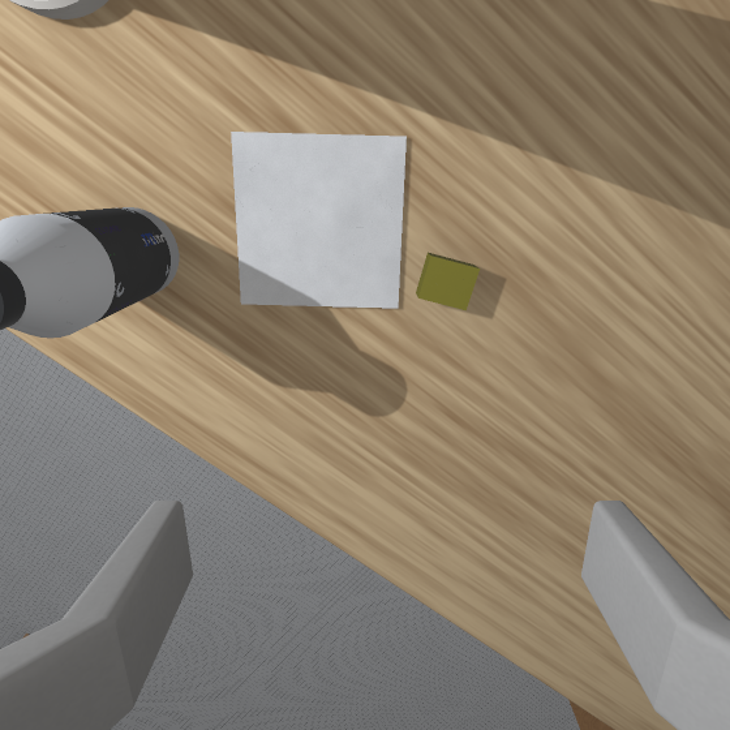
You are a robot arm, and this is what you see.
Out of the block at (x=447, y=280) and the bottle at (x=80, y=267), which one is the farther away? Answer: the block
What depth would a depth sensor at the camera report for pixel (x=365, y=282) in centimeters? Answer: 33.1 cm
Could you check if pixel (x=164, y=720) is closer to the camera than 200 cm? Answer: yes
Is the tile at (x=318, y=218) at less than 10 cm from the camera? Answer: no
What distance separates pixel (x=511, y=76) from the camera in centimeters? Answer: 29.4 cm
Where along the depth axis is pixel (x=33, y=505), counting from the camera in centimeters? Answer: 112.3 cm
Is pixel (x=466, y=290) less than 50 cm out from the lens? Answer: yes
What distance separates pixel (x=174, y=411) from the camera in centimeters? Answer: 36.7 cm
